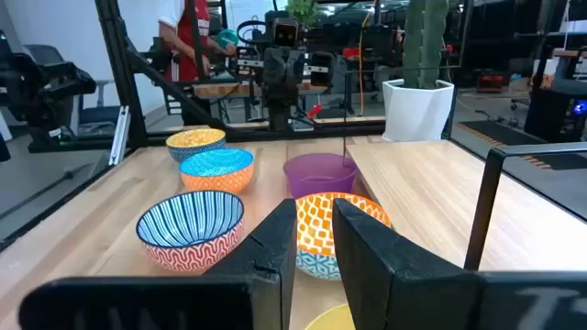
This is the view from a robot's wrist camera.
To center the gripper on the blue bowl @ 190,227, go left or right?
Left

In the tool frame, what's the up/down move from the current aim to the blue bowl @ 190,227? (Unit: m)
0.153 m down

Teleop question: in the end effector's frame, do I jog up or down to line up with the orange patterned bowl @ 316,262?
Down

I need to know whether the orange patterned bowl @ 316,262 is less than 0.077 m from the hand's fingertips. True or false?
False

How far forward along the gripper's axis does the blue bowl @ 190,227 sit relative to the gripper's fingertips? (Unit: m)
0.232 m

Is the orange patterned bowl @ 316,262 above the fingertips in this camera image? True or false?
False

